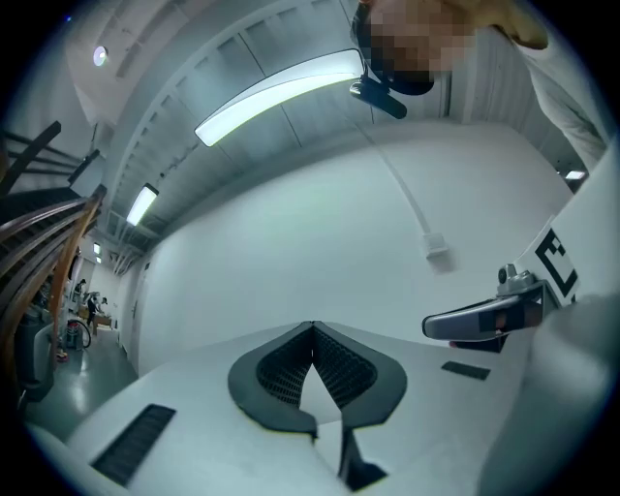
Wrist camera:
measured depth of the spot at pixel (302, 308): 59.1 centimeters.
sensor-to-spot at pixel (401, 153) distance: 76.1 centimeters.
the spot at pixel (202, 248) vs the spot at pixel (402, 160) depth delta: 34.2 centimeters.
